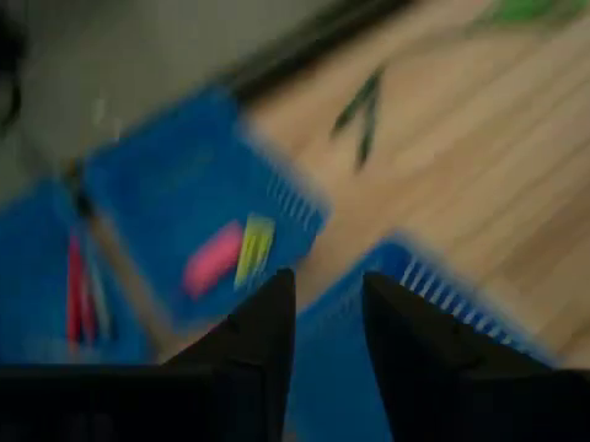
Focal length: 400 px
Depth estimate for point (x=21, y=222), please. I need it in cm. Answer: Somewhere near 28.4 centimeters.
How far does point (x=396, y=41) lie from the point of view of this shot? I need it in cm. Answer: Estimated at 39.5 centimeters.
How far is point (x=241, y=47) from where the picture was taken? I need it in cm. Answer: I'd estimate 174.2 centimeters.
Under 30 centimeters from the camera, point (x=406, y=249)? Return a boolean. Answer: true
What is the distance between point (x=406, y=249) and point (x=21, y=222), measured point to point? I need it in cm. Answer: approx 26.6 centimeters
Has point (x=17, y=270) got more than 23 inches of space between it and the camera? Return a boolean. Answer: false
